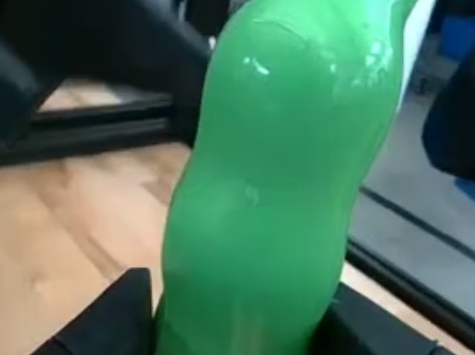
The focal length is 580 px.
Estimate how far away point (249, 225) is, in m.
0.080
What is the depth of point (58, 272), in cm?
39.3
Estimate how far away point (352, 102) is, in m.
0.075
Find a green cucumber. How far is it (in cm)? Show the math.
Location: (293, 186)
Edge pixels: (182, 173), (351, 219)
Size in pixels = √((351 − 182)² + (219 − 173)²) = 175 px
Physical size ≈ 2.5 cm
Depth = focal length × physical size / size in pixels = 580 × 2.5 / 175 = 8.3 cm
